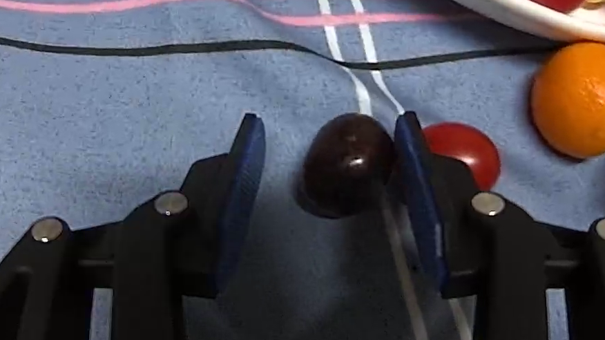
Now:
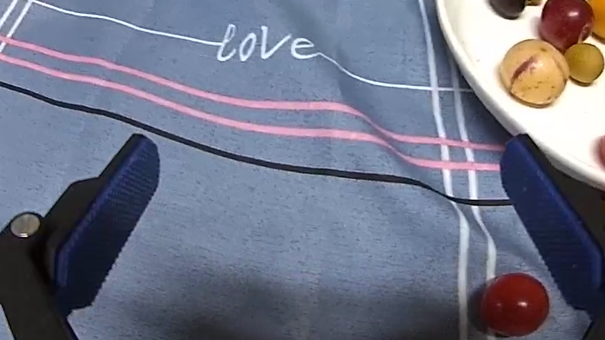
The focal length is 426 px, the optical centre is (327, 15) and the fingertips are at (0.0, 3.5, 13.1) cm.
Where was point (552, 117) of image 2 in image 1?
out of view
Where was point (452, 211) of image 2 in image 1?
[345, 79]
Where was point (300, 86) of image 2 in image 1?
out of view
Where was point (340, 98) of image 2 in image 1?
out of view
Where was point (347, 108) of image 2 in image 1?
out of view
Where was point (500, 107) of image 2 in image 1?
out of view
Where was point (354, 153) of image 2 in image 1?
[201, 17]
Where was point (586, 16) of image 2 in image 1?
out of view
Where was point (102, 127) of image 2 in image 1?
out of view
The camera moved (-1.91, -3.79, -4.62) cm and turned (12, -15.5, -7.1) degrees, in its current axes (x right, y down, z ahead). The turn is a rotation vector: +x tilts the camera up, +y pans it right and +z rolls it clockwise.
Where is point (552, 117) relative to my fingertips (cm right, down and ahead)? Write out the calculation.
Match in image 1: out of view, so can't triangulate
Depth ≈ 21.8 cm
Right of the camera ≈ 13.1 cm
Down from the camera ≈ 5.9 cm
From the fingertips = (right, down, depth) - fingertips = (13.1, 5.9, 21.8) - (0.0, 3.5, 13.1) = (13.1, 2.4, 8.7) cm
If I closed now, would that point be between the fingertips? no
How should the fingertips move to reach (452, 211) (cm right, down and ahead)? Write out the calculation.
Match in image 1: (345, 79)
Lens distortion: too large to triangulate
Depth ≈ 17.4 cm
Right of the camera ≈ 5.7 cm
Down from the camera ≈ 9.0 cm
From the fingertips = (right, down, depth) - fingertips = (5.7, 9.0, 17.4) - (0.0, 3.5, 13.1) = (5.7, 5.5, 4.3) cm
If I closed now, would that point be between the fingertips? no
